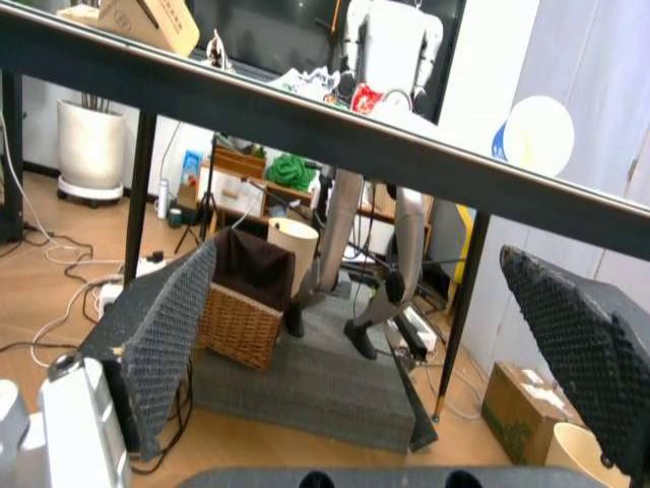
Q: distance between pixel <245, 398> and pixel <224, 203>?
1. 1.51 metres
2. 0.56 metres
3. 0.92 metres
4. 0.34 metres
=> 1. 1.51 metres
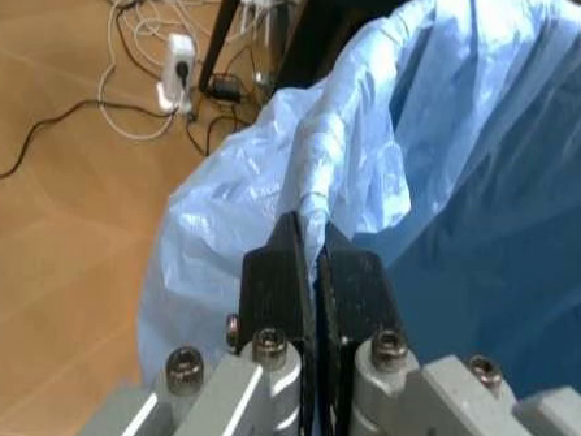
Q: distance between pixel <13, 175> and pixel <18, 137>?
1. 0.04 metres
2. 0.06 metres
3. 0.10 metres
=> 3. 0.10 metres
